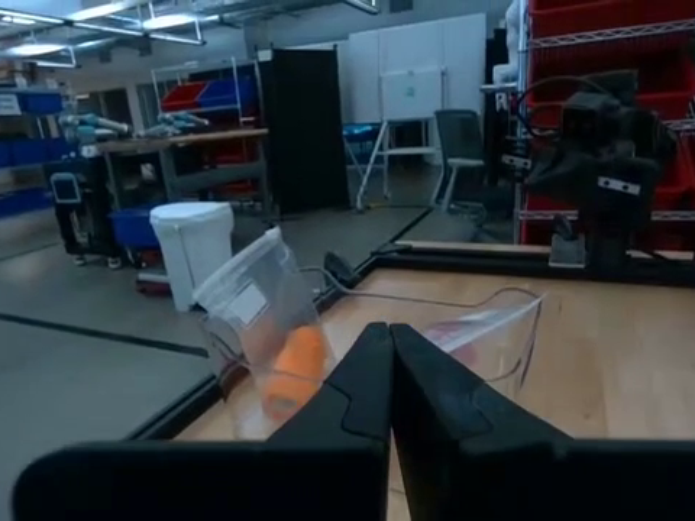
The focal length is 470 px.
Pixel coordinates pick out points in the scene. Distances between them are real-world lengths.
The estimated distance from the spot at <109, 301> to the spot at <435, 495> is 10.9 ft.
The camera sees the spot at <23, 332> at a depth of 8.6 ft.
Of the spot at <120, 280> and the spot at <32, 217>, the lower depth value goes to the spot at <120, 280>.
